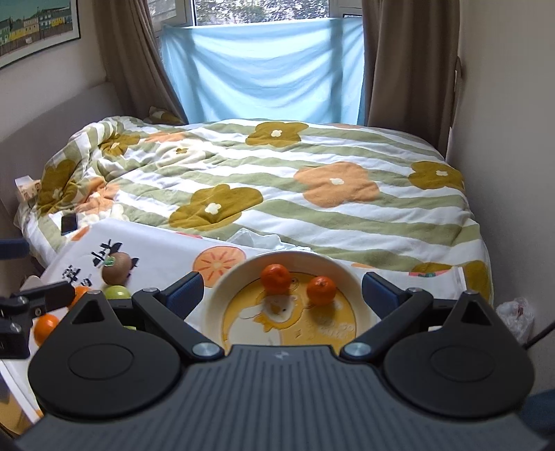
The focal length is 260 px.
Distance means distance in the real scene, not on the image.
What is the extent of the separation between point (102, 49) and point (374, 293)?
2052 millimetres

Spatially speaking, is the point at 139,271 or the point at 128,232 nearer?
the point at 139,271

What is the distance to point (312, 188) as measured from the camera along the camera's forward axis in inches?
32.37

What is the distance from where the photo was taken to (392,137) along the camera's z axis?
109.3 cm

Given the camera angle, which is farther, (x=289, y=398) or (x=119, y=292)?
(x=119, y=292)

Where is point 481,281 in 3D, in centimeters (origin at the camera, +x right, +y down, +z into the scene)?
(48.0, 16.1, 46.3)

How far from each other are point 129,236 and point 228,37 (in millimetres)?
1394

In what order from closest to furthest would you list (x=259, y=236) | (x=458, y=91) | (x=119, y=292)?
(x=119, y=292)
(x=259, y=236)
(x=458, y=91)

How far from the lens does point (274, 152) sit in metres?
1.043

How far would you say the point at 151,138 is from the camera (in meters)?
1.196

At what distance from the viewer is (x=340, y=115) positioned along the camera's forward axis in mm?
1467

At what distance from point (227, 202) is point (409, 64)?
1.100m

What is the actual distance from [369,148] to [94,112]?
5.300 ft

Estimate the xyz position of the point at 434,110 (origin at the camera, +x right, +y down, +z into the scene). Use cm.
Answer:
(82.1, -55.3, 111.7)

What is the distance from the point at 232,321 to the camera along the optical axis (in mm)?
297

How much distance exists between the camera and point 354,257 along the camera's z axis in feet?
1.935

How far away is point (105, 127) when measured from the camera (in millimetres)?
1055

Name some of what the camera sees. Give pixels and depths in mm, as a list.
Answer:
- bowl (222, 295): 308 mm
